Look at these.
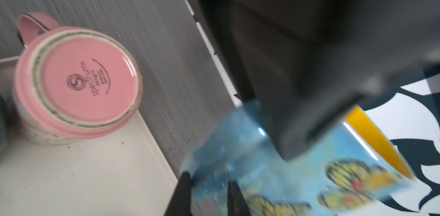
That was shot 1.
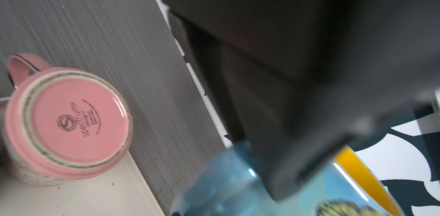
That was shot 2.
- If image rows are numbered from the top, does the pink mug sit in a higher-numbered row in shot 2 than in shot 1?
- Yes.
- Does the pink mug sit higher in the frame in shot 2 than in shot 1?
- No.
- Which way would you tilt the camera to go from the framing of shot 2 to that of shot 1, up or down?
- Down.
